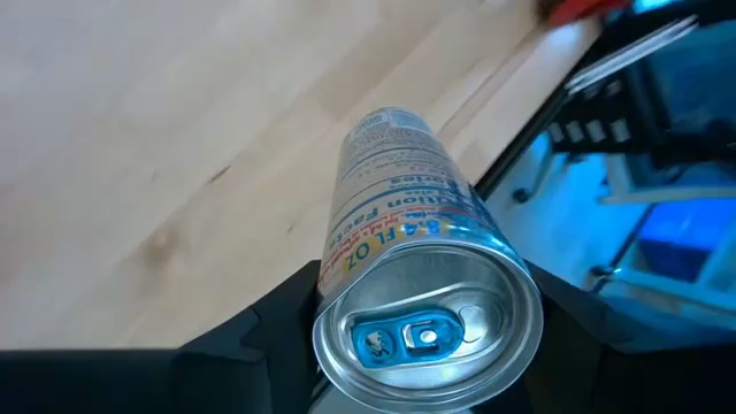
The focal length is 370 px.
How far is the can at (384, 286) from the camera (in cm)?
8.6
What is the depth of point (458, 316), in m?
0.08
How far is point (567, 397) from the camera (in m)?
0.07
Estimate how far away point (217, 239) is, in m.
0.36
